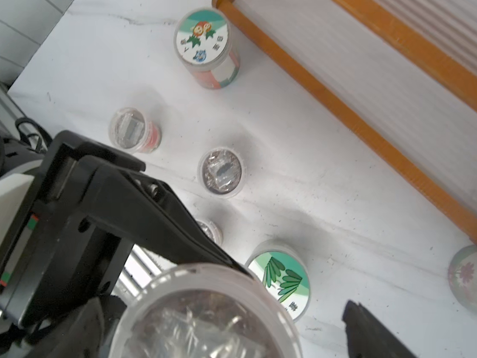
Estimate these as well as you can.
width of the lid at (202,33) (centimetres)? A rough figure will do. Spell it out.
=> eight centimetres
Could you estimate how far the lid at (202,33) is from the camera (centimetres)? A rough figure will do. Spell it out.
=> forty centimetres
